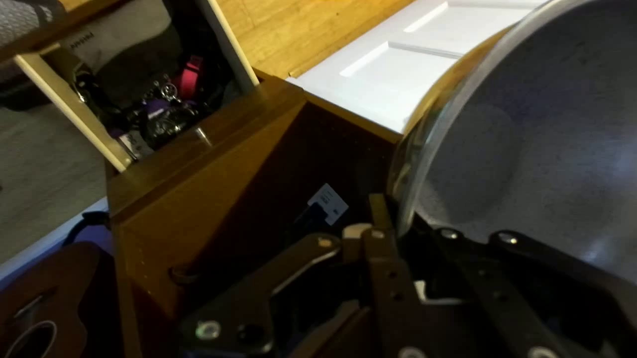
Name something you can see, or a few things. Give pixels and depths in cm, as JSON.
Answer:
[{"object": "white card", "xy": [328, 203], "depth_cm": 70.3}, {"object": "pan", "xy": [522, 130], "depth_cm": 19.8}]

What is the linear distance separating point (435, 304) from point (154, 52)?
28.24 inches

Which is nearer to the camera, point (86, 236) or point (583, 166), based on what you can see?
point (583, 166)

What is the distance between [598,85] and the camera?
179 mm

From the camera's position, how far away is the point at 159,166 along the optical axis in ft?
1.939

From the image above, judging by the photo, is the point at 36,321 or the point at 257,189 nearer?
the point at 257,189

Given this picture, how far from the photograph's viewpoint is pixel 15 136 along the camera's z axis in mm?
1291

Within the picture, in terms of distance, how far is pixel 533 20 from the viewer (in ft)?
0.418

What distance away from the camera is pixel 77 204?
4.842 feet

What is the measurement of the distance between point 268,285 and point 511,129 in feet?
0.530

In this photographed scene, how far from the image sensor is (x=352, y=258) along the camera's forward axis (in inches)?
4.18

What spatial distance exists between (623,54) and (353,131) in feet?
1.157

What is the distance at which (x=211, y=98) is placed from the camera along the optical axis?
0.785 meters

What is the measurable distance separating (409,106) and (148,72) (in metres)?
0.854

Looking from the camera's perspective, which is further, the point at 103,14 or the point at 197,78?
the point at 197,78

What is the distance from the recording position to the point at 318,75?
1774mm

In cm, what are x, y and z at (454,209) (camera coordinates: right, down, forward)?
(7.4, 1.5, 20.4)

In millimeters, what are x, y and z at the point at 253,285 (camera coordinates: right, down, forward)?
(-19, 29, 101)
